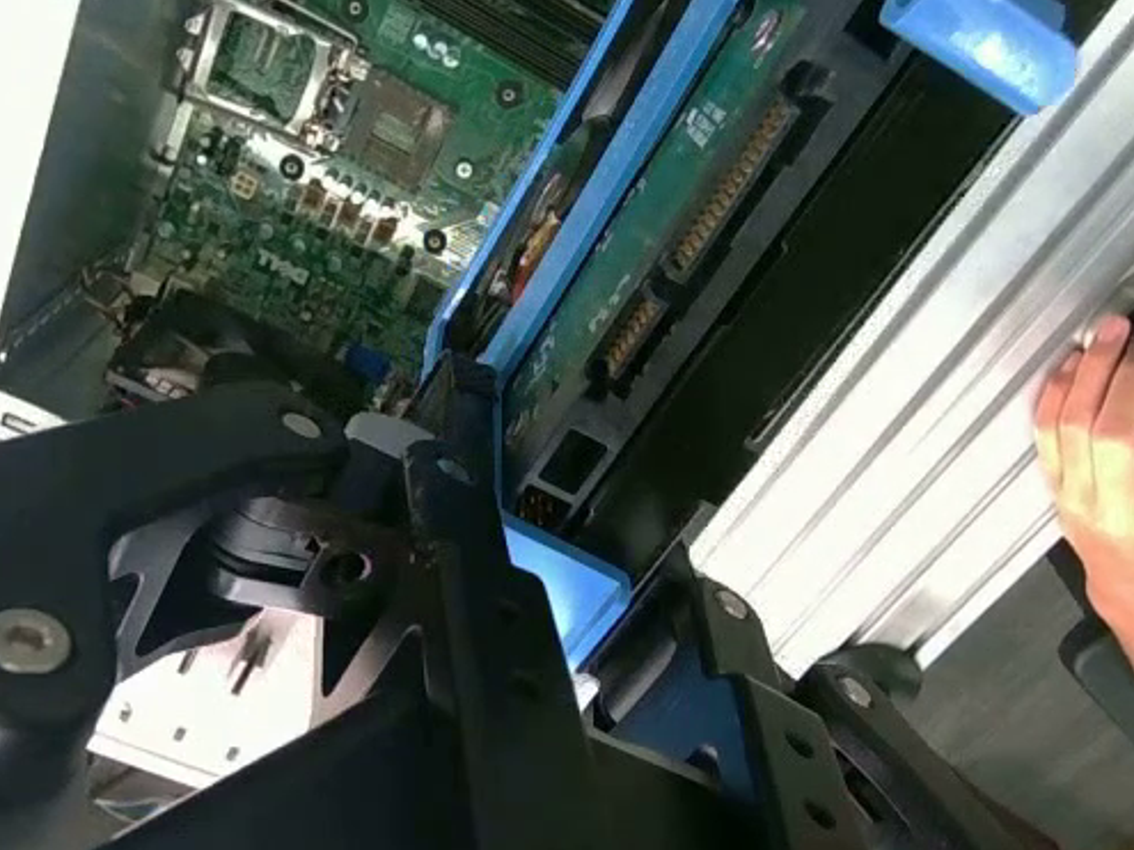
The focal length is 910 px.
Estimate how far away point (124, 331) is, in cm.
37.8
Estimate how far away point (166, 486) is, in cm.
8.9
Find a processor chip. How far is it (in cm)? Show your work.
Pixel: (399, 129)
Endpoints: (355, 111), (439, 153)
Span in the image = √((439 - 355)² + (153 - 111)²) = 94 px
Actual span ≈ 4.2 cm
Distance from the camera = focal length · actual span / span in the image = 910 · 4.2 / 94 = 40.7 cm
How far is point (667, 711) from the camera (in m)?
0.115
